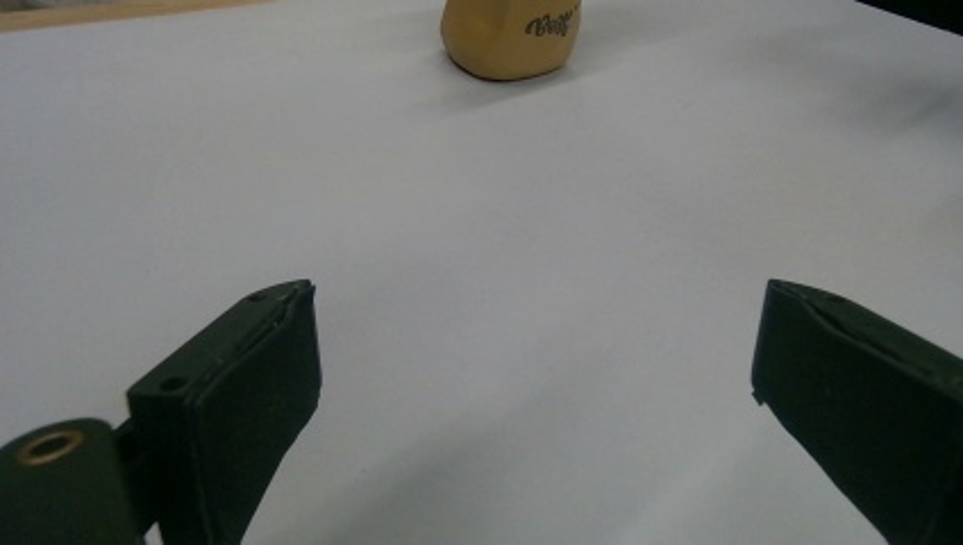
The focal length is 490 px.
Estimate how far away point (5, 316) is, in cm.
15.4
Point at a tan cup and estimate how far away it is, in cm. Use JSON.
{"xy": [509, 37], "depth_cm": 27.5}
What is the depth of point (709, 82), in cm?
32.7
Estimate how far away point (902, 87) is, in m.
0.354
